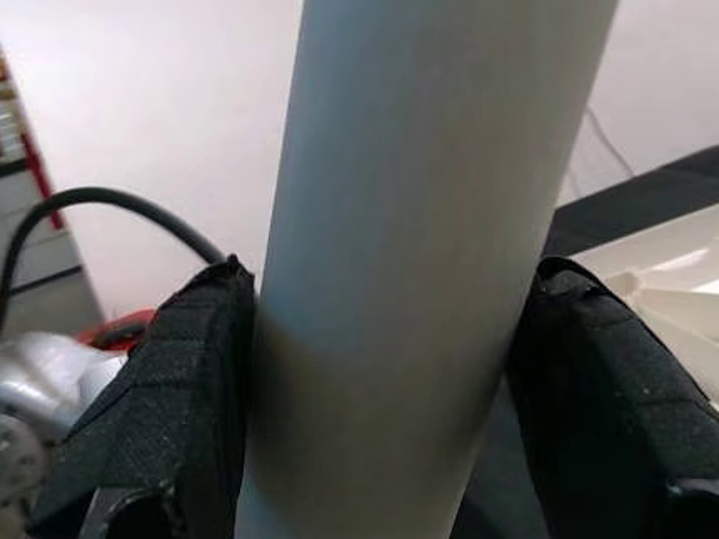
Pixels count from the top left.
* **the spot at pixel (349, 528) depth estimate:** 9.3 cm.
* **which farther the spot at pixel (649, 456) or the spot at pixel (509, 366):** The spot at pixel (509, 366).
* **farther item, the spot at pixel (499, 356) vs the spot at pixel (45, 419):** The spot at pixel (45, 419).
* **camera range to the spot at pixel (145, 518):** 5.9 cm.
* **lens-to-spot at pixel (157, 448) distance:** 6.2 cm.
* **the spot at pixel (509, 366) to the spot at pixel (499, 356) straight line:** 1.1 cm.
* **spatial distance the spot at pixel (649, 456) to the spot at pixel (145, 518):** 4.6 cm.
